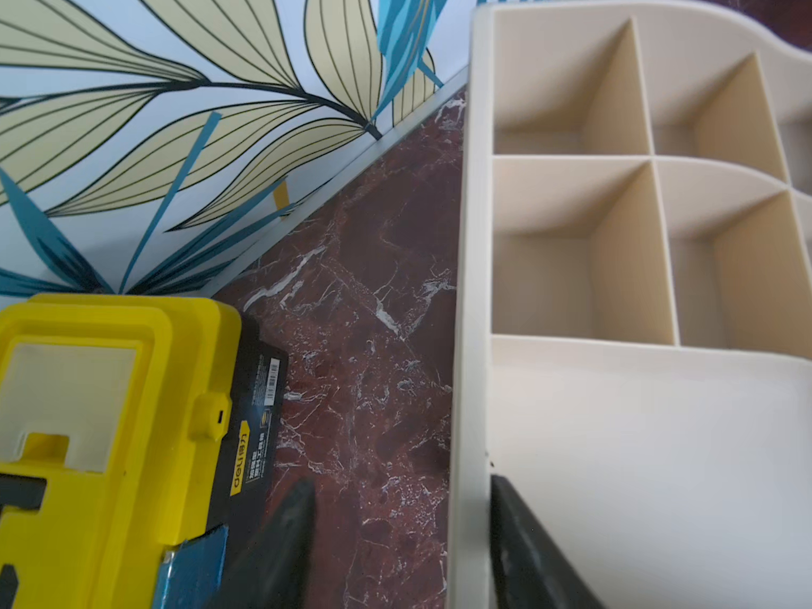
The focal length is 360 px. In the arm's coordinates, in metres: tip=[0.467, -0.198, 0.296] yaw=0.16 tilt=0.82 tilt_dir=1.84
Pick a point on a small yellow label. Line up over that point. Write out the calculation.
Small yellow label: pixel (246, 431)
Where the gripper would land: (432, 444)
Error right in the picture ≈ -0.157 m
Error up in the picture ≈ 0.012 m
Picture right, in the arm's axes = (cos(yaw), sin(yaw)) = (cos(0.16), sin(0.16)) = (0.987, 0.159)
Picture up, in the arm's axes = (-sin(yaw), cos(yaw)) = (-0.159, 0.987)
Move = error right · picture right + error up · picture up = -0.157 · (0.987, 0.159) + 0.012 · (-0.159, 0.987) = (-0.157, -0.013) m
New position = tip + move = (0.467, -0.198) + (-0.157, -0.013) = (0.310, -0.211) m
Length of the move = √((-0.157)² + (-0.013)²) = 0.158 m
Lined up to begin with (within 0.02 m)? 0.158 ≥ 0.02, so no
